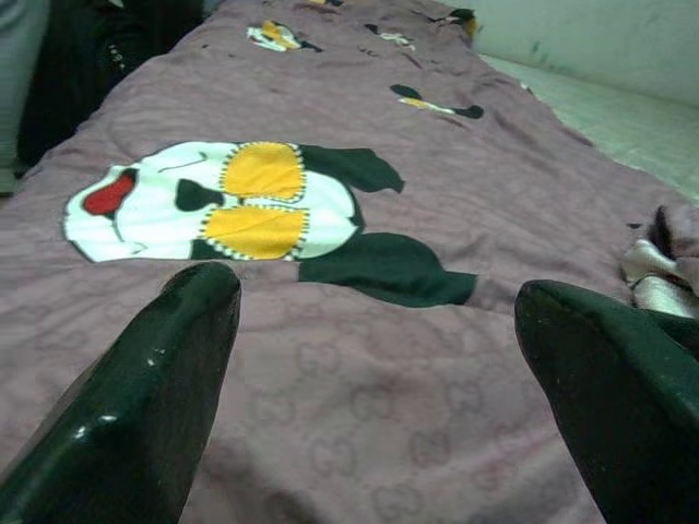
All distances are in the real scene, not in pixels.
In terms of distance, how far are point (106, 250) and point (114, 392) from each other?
0.698 feet

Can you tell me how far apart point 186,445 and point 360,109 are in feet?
1.724

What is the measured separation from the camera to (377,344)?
182 mm

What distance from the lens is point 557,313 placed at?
86 millimetres

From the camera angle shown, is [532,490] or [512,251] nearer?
[532,490]

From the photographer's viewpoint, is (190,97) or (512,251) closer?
(512,251)

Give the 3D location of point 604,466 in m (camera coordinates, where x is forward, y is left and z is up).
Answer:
(0.071, -0.040, -0.033)

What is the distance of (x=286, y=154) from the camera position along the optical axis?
1.197 ft

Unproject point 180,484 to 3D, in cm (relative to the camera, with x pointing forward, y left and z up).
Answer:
(7.1, 2.8, -3.6)

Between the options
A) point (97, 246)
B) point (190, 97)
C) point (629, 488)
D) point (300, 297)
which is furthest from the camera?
point (190, 97)

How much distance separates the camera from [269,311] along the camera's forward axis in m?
0.190

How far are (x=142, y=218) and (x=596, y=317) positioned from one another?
26.5cm

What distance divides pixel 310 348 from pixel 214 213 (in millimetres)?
150

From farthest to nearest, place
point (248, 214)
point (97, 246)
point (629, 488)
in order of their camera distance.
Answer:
point (248, 214)
point (97, 246)
point (629, 488)

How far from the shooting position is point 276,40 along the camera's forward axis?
0.779 metres

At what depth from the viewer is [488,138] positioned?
0.557 m

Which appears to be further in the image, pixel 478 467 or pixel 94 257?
pixel 94 257

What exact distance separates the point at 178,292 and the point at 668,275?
343 mm

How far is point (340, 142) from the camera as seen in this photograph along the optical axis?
0.445 meters

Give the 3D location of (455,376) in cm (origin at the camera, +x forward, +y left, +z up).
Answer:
(17.8, -4.1, -4.6)

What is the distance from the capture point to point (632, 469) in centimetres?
6.4

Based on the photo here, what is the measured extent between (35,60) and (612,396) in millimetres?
925

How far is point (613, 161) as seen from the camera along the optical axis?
58.9cm
